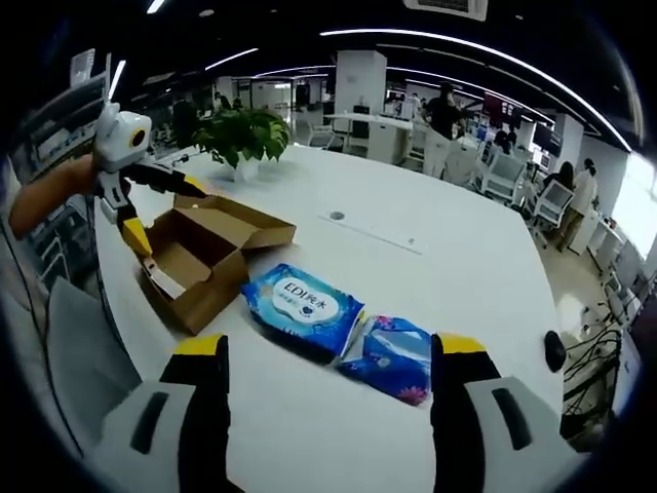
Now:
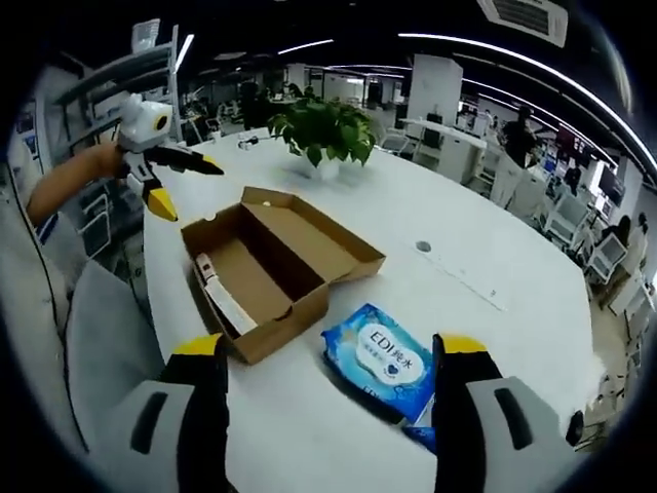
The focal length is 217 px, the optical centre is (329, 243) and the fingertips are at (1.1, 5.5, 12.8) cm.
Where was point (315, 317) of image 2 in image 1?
[238, 283]
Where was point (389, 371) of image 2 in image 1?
[304, 311]
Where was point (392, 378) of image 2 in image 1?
[307, 317]
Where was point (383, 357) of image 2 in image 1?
[297, 302]
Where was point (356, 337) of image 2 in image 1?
[272, 289]
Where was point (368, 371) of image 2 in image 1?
[285, 314]
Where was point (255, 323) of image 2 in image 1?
[184, 288]
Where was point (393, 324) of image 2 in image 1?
[305, 275]
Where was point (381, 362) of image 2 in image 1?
[295, 305]
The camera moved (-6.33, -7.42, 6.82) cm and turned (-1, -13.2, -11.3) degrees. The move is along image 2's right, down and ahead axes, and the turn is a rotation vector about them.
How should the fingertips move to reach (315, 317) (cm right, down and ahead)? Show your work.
In image 1: (238, 283)
Lens distortion: small
Corrected for the turn = (238, 283) rotated by (1, 13.2, 11.3) degrees = (287, 264)
Shift in y = 264 - 317 = -53 px
Pixels from centre = 264 - 243 = 21 px
Depth = (focal length * move down - pixels from centre * move ahead) / shift = (217 * (-7.42) - 21 * 6.82) / (-53) = (-1610.14 - 143.22) / (-53) = -1753.36 / (-53) = 33.1 cm
Right of the camera: about -2.2 cm
Down from the camera: about 11.9 cm
Offset = (right, down, depth) - fingertips = (-2.2, 11.9, 33.1) - (1.1, 5.5, 12.8) = (-3.3, 6.4, 20.3) cm
Is that point where the fingertips would close? no
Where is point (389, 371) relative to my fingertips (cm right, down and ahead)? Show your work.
In image 1: (304, 311)
Lens distortion: too large to triangulate
Depth by eye: about 23.9 cm
Right of the camera: about 7.8 cm
Down from the camera: about 16.7 cm
Offset = (right, down, depth) - fingertips = (7.8, 16.7, 23.9) - (1.1, 5.5, 12.8) = (6.7, 11.2, 11.1) cm
Is that point where the fingertips would close? no
